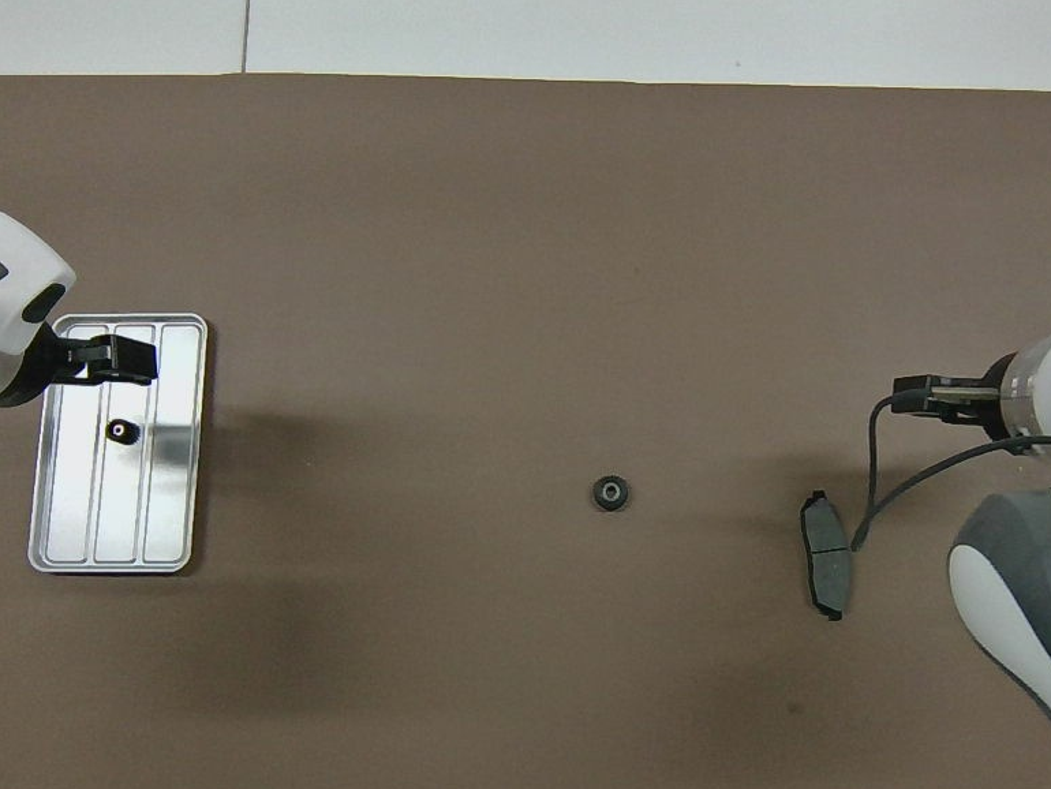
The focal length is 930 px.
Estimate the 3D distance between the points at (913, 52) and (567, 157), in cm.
36.4
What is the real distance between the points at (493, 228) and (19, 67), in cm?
50.6
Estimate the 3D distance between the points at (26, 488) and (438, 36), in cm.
58.2
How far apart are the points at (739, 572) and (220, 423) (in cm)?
50.3
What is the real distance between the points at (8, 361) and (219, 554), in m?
0.296
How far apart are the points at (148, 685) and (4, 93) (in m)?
0.602
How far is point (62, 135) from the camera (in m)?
0.923
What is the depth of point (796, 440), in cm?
88.3
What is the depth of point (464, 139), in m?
0.924
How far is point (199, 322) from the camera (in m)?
0.886
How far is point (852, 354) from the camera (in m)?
0.892
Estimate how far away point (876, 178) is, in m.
0.923
